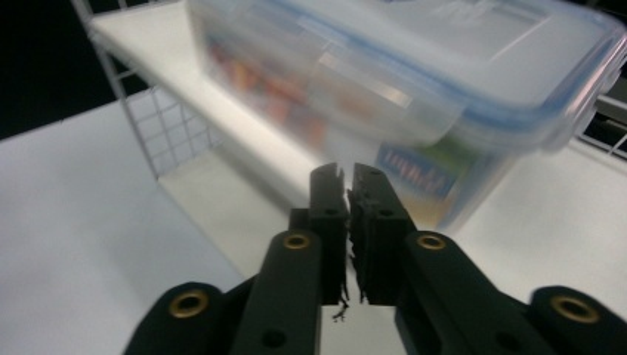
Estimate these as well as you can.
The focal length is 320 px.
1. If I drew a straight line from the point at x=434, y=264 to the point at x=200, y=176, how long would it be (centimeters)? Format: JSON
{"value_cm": 37.2}
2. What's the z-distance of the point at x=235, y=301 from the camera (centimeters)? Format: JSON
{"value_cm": 6.2}
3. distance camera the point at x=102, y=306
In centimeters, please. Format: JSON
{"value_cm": 29.9}
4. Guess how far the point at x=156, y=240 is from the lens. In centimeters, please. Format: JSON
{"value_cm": 34.9}
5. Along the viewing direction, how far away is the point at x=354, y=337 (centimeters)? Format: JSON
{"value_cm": 28.3}
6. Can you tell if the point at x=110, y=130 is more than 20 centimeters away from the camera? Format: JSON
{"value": true}
